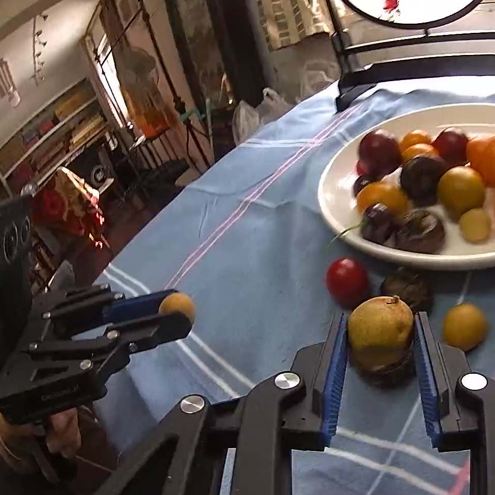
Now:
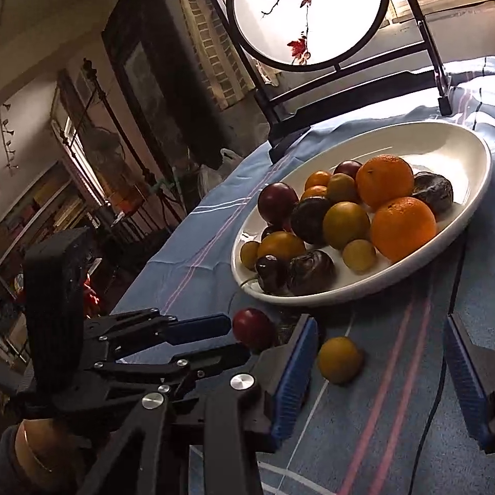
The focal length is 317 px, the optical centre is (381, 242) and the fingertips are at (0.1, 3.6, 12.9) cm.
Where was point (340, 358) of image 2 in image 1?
[472, 325]
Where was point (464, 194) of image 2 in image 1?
out of view
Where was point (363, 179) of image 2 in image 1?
[492, 152]
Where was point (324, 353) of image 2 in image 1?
[456, 318]
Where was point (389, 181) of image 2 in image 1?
out of view
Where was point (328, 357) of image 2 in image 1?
[461, 322]
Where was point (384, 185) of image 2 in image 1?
out of view
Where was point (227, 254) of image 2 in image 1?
[301, 194]
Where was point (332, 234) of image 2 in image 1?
[450, 198]
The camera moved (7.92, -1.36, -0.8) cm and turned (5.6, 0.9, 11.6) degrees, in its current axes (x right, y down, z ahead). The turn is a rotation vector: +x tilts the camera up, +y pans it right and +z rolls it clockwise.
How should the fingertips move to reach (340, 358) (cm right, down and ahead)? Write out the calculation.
Match in image 1: (472, 325)
Lens distortion: small
Without the rotation = (472, 325) rotated by (-5.6, -0.9, -11.6) degrees = (487, 338)
Parallax in x = 487 - 340 = 147 px
Pixels from centre = 487 - 381 = 106 px
Depth = (focal length * move right - pixels from centre * move ahead) / parallax = (317 * 7.92 - 106 * (-0.8)) / 147 = (2510.64 - (-84.8)) / 147 = 2595.44 / 147 = 17.7 cm
Right of the camera: about -2.4 cm
Down from the camera: about 6.8 cm
Offset = (right, down, depth) - fingertips = (-2.4, 6.8, 17.7) - (0.1, 3.6, 12.9) = (-2.5, 3.2, 4.8) cm
Between the fingers? no
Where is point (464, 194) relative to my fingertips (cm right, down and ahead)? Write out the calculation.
Match in image 1: out of view, so can't triangulate
Depth: about 24.5 cm
Right of the camera: about 6.6 cm
Down from the camera: about -3.8 cm
Offset = (right, down, depth) - fingertips = (6.6, -3.8, 24.5) - (0.1, 3.6, 12.9) = (6.5, -7.4, 11.6) cm
Between the fingers? no
